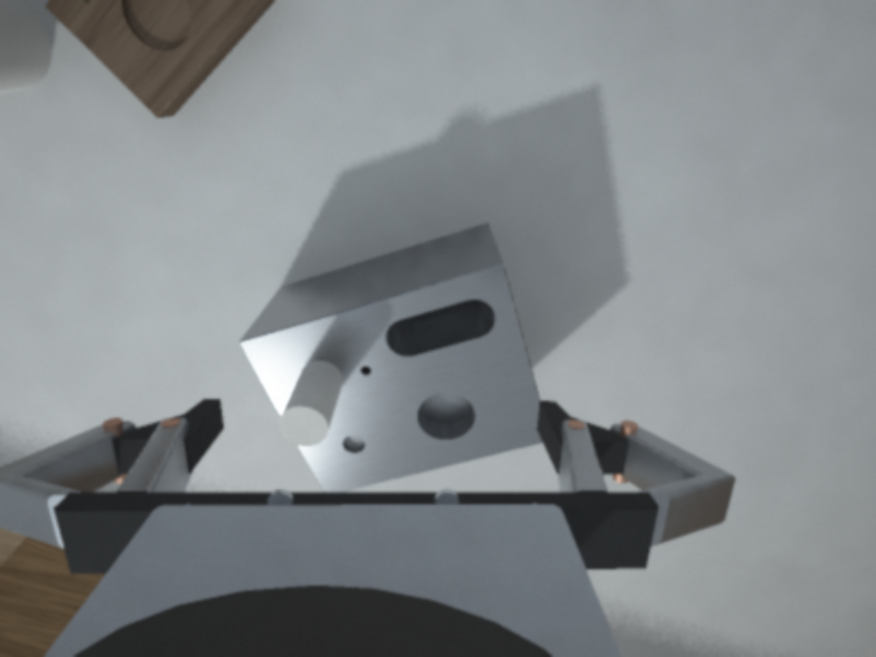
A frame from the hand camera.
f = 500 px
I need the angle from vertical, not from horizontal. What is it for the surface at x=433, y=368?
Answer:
90°
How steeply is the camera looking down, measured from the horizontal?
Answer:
63°
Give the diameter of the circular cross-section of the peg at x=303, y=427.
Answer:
2.1 cm
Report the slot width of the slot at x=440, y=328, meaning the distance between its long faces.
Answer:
2.1 cm
